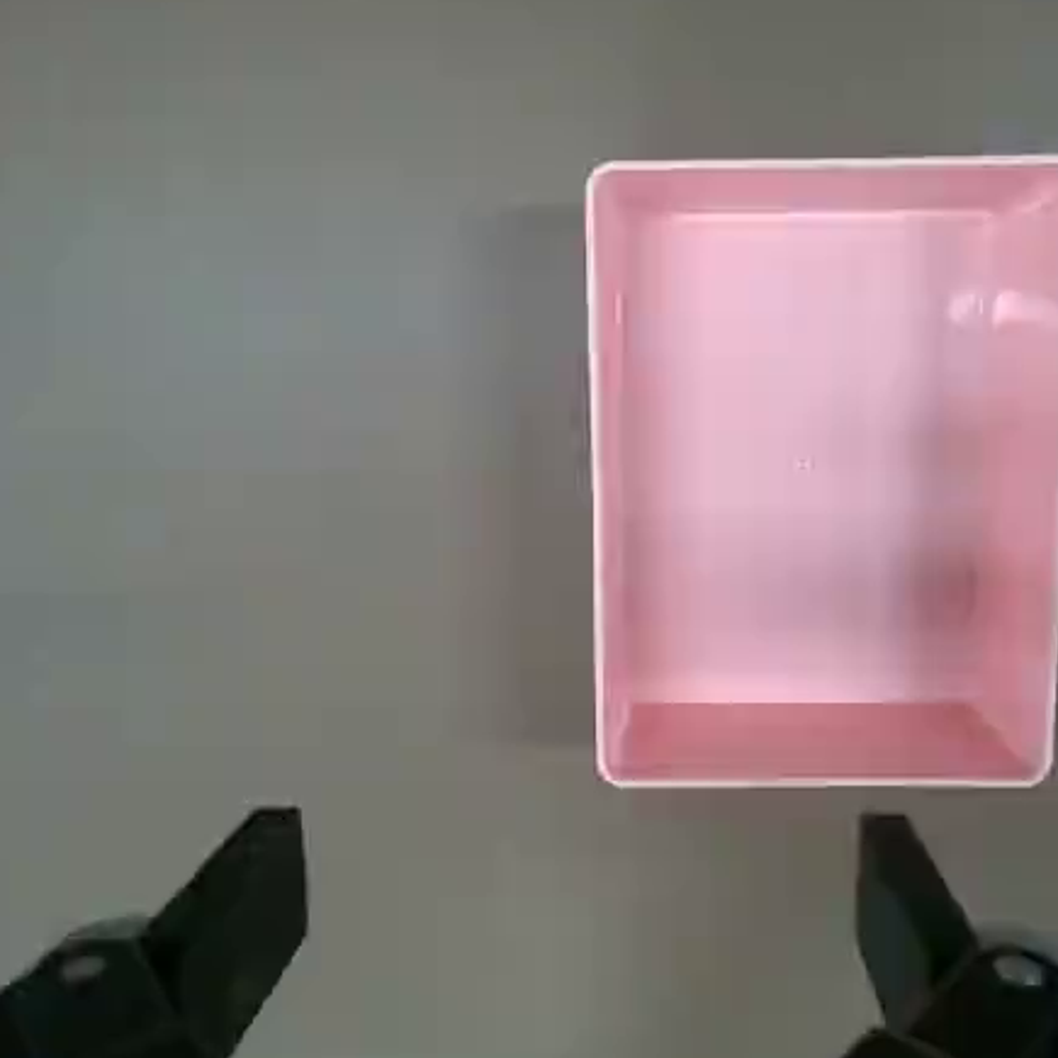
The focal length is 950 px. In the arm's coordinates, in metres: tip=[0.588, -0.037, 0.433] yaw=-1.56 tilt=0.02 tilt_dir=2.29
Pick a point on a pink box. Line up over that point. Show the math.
Pink box: pixel (828, 458)
Going straight down, the gripper lands at: (648, 503)
Error right in the picture: about 0.110 m
Error up in the picture: about 0.028 m
Picture right, in the arm's axes = (cos(yaw), sin(yaw)) = (cos(-1.56), sin(-1.56)) = (0.011, -1.000)
Picture up, in the arm's axes = (-sin(yaw), cos(yaw)) = (1.000, 0.011)
Move = error right * picture right + error up * picture up = 0.110 * (0.011, -1.000) + 0.028 * (1.000, 0.011) = (0.029, -0.110) m
New position = tip + move = (0.588, -0.037) + (0.029, -0.110) = (0.617, -0.147) m
Distance to move = sqrt(0.029^2 + (-0.110)^2) = 0.114 m
Lined up already (within 0.02 m)? 0.114 >= 0.02, so no
